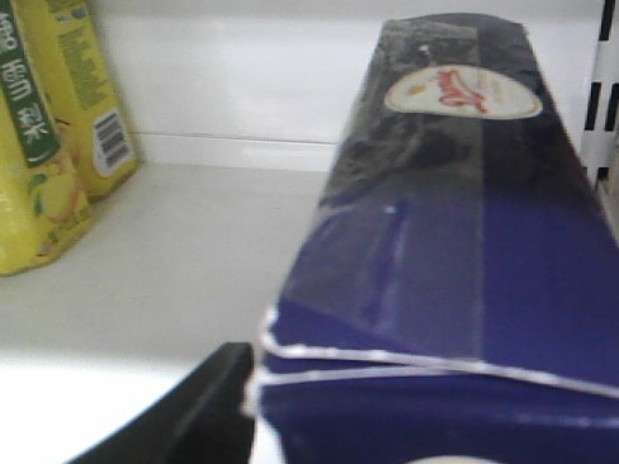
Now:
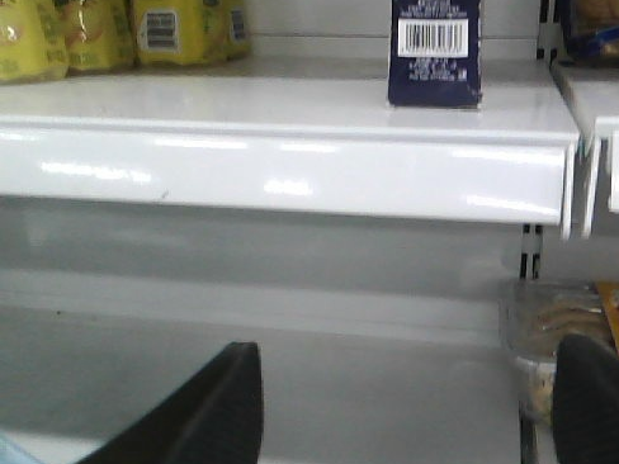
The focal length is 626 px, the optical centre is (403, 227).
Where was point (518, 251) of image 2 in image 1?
hidden
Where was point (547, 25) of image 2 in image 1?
[594, 136]
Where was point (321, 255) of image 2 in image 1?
hidden
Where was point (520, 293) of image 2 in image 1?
out of view
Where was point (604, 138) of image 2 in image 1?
out of view
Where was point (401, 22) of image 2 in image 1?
out of view
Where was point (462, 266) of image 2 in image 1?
hidden
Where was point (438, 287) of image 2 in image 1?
hidden
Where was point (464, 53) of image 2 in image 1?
out of view
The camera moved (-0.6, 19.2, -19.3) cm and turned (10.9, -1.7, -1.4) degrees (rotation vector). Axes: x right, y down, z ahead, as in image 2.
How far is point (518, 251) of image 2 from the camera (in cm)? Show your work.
Match in image 1: hidden, so can't triangulate
Depth by eye: about 61.4 cm
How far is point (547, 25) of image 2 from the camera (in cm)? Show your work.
Match in image 1: (594, 136)
Lens distortion: small
Corrected for the turn = (594, 136) rotated by (-10.9, 1.7, 1.4) degrees = (613, 260)
Disparity in y = 260 - 25 = 235 px
Pixels from centre = 260 - 227 = 33 px
Depth = (focal length * move down - pixels from centre * move ahead) / disparity = (626 * 19.2 - 33 * (-19.3)) / 235 = (12019.2 - (-636.9)) / 235 = 12656.1 / 235 = 53.9 cm
